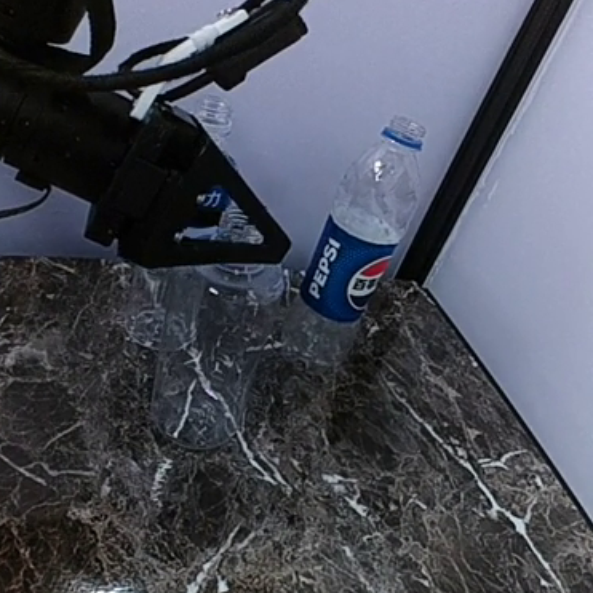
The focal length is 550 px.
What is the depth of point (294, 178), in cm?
58.2
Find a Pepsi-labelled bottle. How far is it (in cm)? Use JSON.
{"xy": [379, 189], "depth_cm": 38.2}
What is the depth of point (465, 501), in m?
0.446
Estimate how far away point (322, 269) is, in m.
0.426
